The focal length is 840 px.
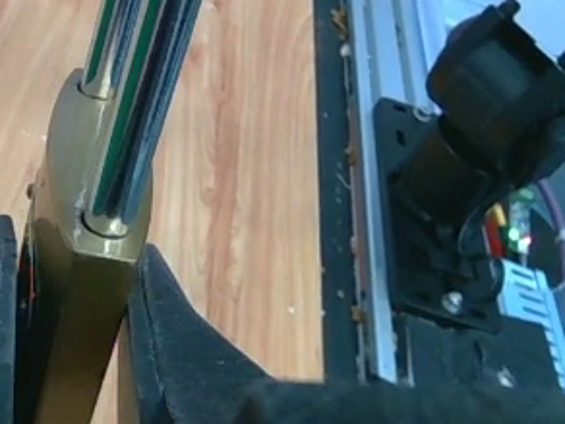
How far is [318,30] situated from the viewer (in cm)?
74.2

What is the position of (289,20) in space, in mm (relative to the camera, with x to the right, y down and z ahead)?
(4, -159, 704)

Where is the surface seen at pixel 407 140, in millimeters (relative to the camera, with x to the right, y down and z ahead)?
(87, -53, 645)

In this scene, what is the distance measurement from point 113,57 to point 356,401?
77mm

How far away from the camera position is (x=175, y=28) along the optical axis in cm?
10.0

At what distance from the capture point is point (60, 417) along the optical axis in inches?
4.83

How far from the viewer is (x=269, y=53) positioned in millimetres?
663

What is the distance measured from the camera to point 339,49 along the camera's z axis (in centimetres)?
73.9

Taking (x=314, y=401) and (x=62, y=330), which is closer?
(x=314, y=401)

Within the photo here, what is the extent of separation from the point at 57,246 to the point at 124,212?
10mm

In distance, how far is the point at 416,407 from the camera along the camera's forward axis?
0.136ft

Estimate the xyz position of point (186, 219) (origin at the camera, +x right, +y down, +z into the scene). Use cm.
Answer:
(-5.9, 0.5, 51.2)

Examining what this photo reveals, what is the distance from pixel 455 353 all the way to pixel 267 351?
124mm

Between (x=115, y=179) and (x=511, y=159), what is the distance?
441mm

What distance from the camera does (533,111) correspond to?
499 mm

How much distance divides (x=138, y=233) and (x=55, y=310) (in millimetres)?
15

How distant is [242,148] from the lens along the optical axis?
0.575 metres

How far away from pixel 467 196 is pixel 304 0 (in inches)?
10.38

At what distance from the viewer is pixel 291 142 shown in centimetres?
60.1
